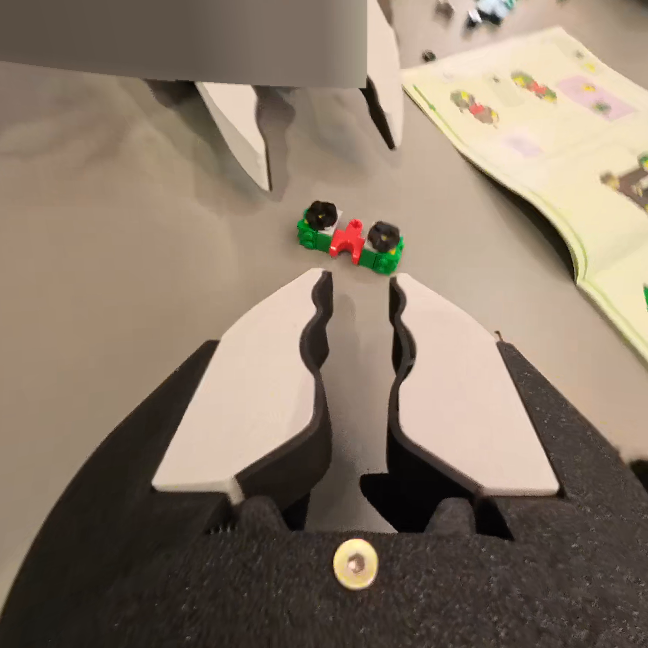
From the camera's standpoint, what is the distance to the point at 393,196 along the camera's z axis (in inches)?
8.60

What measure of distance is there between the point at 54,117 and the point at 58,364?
0.508 ft

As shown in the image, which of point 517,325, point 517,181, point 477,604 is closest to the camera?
point 477,604

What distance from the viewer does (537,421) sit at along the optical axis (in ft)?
0.233

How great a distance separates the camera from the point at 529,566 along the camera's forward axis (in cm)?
4.9

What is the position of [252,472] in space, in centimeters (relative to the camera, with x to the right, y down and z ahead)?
(-1.2, 2.5, 6.7)

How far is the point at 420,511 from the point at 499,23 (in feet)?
1.216

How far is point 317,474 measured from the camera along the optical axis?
0.079 metres

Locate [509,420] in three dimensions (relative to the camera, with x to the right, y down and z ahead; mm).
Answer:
(37, 19, 72)

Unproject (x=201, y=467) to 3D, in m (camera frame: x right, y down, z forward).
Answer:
(-0.021, 0.024, 0.069)

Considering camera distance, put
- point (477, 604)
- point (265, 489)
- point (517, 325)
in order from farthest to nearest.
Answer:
point (517, 325)
point (265, 489)
point (477, 604)

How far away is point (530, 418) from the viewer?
0.072 metres

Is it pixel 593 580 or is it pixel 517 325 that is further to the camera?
pixel 517 325

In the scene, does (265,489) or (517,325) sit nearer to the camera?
(265,489)

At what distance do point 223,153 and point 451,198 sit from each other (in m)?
0.140

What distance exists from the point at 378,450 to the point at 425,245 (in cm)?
11.3

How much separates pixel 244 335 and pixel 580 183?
22.5cm

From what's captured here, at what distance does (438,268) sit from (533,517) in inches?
6.27

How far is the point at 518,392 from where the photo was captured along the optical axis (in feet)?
0.254

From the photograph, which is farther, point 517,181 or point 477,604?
point 517,181

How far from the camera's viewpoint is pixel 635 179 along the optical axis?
21.0 cm

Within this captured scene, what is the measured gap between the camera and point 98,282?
0.629ft

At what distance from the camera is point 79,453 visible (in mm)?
163
